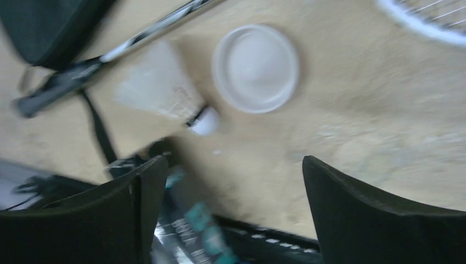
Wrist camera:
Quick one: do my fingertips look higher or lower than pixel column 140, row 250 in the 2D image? The fingertips are higher in the 2D image.
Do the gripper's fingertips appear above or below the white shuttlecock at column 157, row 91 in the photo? The gripper's fingertips appear below the white shuttlecock at column 157, row 91 in the photo.
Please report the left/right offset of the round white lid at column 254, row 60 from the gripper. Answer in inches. The off-center distance of the round white lid at column 254, row 60 from the gripper centerline is 0.6 inches right.
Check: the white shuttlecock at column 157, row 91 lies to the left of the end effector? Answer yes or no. Yes.
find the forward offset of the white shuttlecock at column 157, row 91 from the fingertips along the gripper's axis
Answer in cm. The approach depth from the fingertips to the white shuttlecock at column 157, row 91 is about 10.3 centimetres.
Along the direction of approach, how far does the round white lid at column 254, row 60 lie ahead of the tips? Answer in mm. The along-axis distance from the fingertips to the round white lid at column 254, row 60 works out to 79 millimetres.
